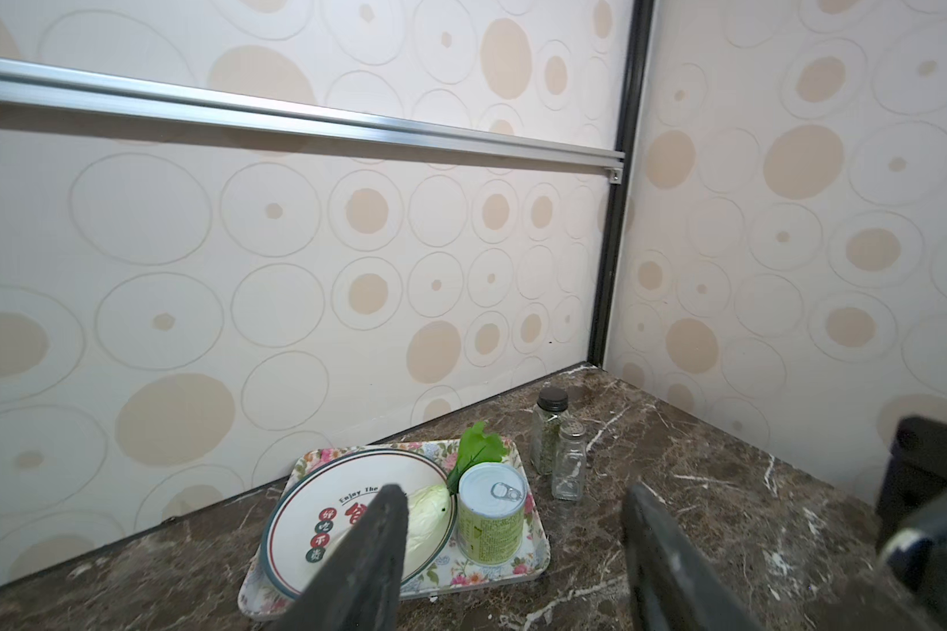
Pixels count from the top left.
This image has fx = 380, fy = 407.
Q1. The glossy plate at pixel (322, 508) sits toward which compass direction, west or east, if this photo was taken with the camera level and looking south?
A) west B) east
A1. B)

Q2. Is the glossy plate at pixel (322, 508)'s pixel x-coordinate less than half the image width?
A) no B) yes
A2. B)

